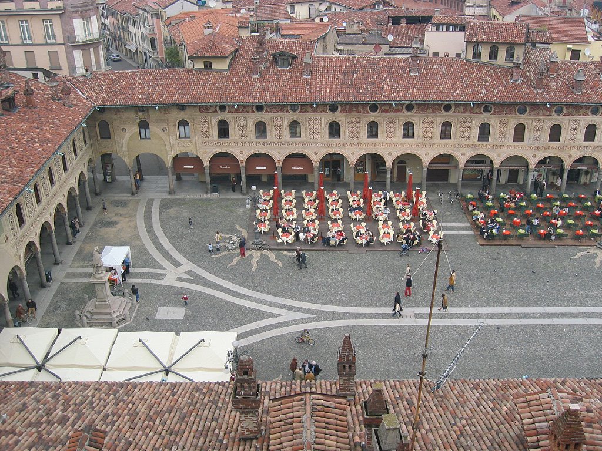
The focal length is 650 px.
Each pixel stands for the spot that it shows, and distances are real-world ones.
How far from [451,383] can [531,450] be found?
209 inches

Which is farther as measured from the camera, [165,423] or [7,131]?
[7,131]

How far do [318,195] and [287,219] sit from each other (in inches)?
107

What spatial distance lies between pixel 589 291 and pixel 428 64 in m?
19.2

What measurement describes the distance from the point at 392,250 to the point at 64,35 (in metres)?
35.0

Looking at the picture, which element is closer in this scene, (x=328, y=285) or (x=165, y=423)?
(x=165, y=423)

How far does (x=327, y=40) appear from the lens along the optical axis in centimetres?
6062

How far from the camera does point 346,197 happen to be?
46.8 meters

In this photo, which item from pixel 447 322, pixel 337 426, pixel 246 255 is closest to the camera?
pixel 337 426

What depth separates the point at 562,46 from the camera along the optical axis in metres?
63.0

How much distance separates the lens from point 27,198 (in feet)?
110

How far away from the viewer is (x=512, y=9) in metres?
73.6

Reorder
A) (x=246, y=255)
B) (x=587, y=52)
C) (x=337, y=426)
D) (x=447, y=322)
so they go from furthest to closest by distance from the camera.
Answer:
(x=587, y=52) > (x=246, y=255) > (x=447, y=322) > (x=337, y=426)

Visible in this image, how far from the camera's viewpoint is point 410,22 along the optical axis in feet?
262

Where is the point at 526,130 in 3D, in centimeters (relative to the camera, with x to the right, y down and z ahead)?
(1551, -657, 4453)

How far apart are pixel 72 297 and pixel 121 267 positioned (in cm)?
301

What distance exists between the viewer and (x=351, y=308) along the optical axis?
33.7 m

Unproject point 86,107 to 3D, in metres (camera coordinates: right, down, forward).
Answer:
(-14.11, -7.76, 42.62)

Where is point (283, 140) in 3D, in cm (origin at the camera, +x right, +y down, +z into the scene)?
(-123, -602, 4591)

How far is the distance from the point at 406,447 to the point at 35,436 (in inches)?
442

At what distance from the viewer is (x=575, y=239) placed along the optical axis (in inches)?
1582

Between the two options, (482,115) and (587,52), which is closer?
(482,115)

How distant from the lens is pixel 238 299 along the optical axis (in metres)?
34.7
